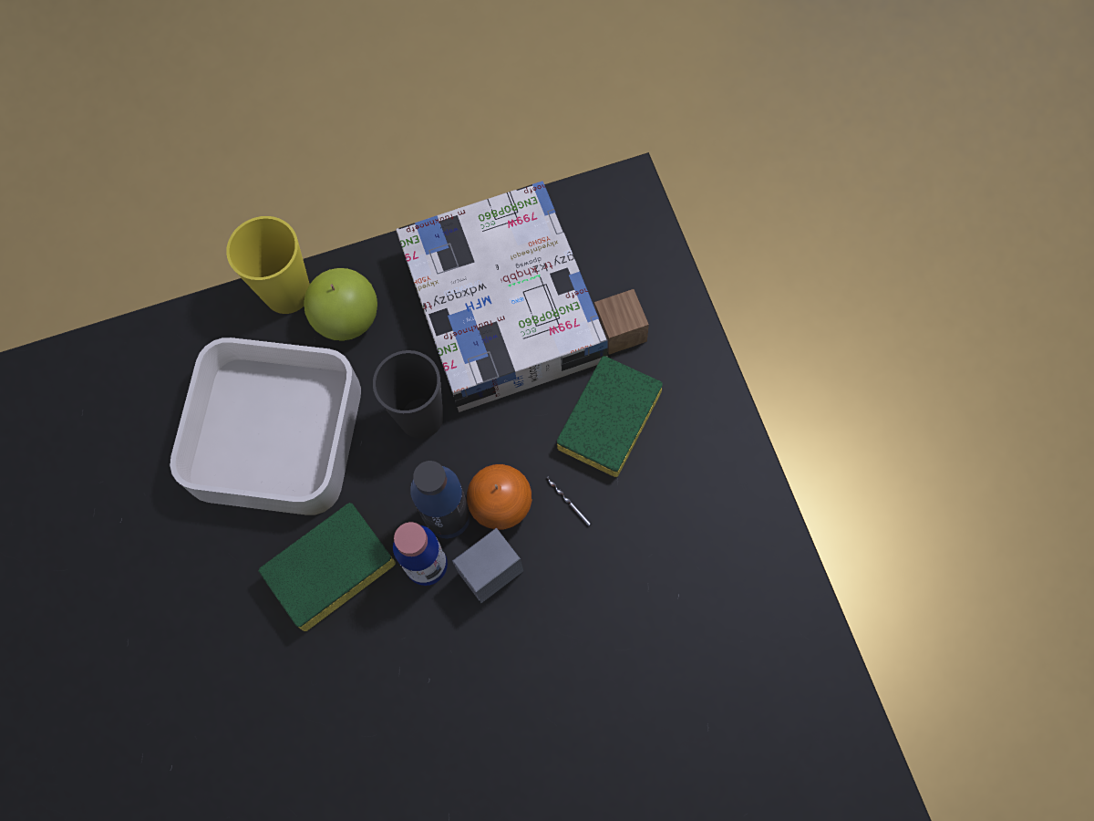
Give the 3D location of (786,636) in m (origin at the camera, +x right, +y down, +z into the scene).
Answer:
(0.238, 0.224, 1.153)

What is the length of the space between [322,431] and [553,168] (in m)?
1.02

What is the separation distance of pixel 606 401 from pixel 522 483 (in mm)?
132

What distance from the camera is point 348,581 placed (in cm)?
115.8

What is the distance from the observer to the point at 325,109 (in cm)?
218.4

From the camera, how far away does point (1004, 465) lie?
188.8cm

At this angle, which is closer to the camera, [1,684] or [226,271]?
[1,684]

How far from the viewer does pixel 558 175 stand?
2.11m

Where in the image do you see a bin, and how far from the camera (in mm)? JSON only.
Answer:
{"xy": [267, 426], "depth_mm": 1250}

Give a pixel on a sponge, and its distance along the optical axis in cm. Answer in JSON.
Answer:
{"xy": [326, 567], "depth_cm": 116.4}

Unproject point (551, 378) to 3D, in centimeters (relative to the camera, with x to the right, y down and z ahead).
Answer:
(0.4, -3.5, 125.1)

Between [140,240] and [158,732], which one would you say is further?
[140,240]

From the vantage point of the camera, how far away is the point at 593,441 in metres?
1.21

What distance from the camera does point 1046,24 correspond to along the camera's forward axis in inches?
85.97

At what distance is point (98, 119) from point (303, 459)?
1279 mm

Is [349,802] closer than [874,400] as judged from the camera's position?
Yes

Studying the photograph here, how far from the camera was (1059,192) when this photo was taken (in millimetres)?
2059

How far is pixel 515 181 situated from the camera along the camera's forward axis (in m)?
2.11

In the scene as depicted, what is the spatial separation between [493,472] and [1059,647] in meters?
1.09
